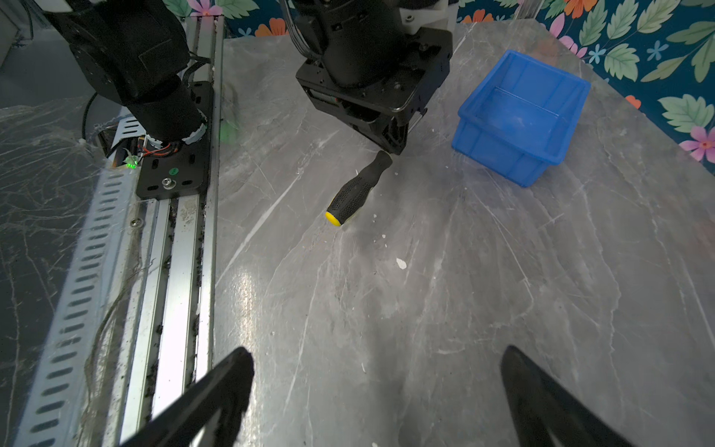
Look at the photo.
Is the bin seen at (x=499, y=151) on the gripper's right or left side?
Right, no doubt.

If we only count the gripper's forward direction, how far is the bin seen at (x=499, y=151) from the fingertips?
Approximately 25.9 centimetres.

